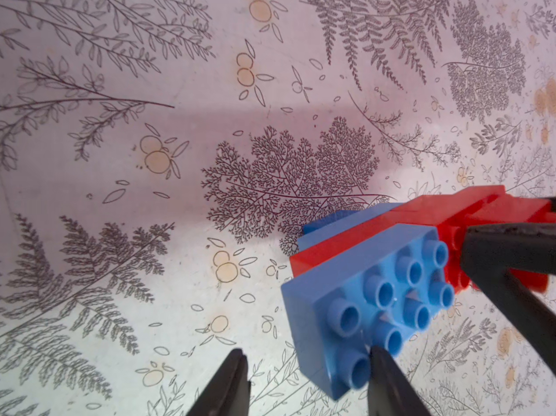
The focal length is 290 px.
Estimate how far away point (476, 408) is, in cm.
28.5
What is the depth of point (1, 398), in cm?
10.8
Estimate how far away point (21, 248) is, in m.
0.112
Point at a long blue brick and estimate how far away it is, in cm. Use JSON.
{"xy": [373, 296], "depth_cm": 8.7}
